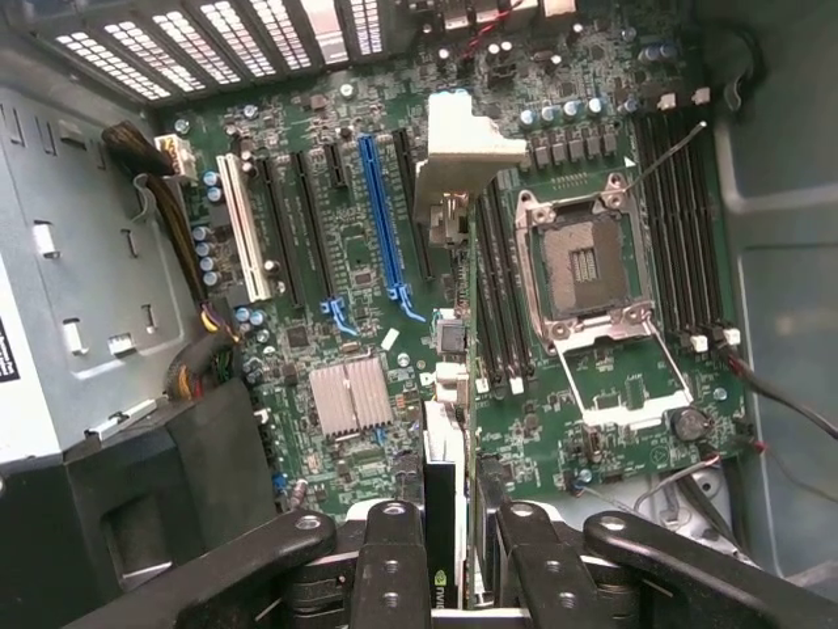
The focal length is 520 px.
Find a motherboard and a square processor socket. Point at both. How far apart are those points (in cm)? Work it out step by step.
Motherboard: at (347, 298), depth: about 31.9 cm
Square processor socket: at (583, 245), depth: about 31.6 cm
Difference across the image: about 14.9 cm
Depth difference = 31.9 - 31.6 = 0.3 cm
Total distance = sqrt(difference across the image^2 + depth difference^2) = sqrt(14.9^2 + 0.3^2) = 14.9 cm
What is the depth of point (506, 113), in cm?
30.8
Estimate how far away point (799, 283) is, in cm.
27.1
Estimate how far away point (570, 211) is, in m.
0.314
